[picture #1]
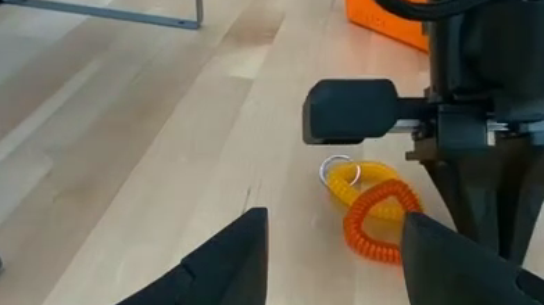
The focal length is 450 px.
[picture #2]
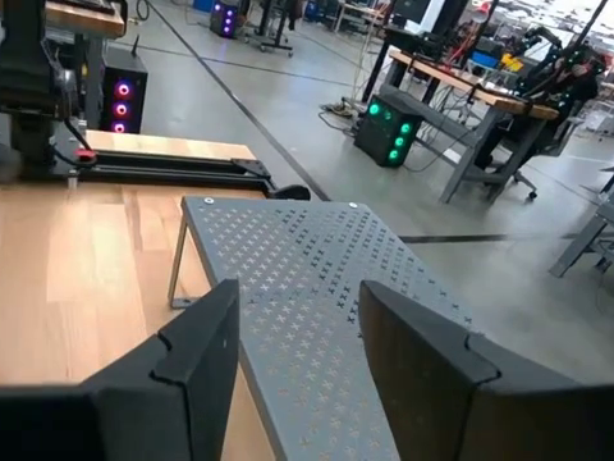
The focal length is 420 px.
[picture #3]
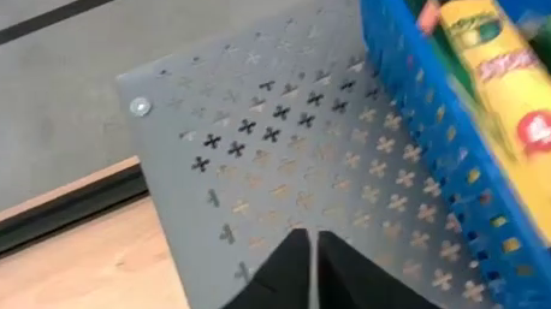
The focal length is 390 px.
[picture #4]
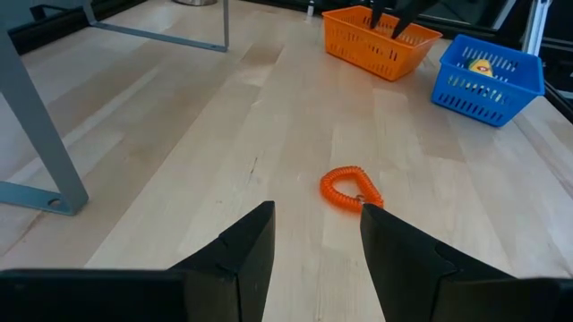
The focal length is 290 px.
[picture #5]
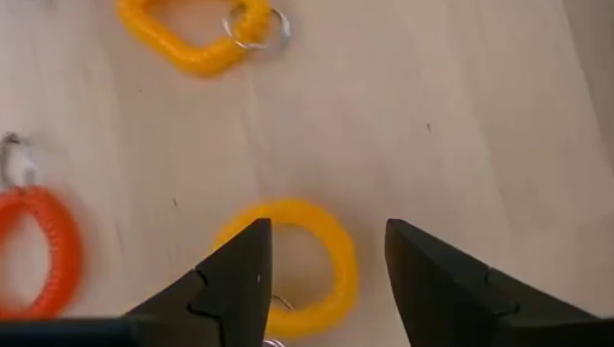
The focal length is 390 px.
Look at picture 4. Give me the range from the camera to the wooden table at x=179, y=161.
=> Approx. 25cm.
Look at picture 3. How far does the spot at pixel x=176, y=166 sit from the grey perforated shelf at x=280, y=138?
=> Approx. 5cm.
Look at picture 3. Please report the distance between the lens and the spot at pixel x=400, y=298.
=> Approx. 7cm.
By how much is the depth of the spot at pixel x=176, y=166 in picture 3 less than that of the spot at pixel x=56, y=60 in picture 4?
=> 20cm.
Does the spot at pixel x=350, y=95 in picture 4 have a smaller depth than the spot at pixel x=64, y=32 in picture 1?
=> Yes.
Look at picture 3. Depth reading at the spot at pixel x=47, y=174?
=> Approx. 110cm.
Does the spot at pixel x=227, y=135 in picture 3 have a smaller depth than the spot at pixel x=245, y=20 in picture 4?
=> Yes.
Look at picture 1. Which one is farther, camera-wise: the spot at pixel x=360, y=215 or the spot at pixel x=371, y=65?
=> The spot at pixel x=371, y=65.
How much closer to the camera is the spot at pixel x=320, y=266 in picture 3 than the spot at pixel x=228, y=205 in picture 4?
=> 13cm.
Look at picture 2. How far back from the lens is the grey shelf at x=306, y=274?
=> Approx. 35cm.
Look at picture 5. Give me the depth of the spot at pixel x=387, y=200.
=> Approx. 16cm.
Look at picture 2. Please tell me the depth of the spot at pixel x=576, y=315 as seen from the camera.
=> Approx. 245cm.
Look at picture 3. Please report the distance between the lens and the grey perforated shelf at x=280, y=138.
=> Approx. 16cm.
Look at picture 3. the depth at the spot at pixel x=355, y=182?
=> Approx. 15cm.
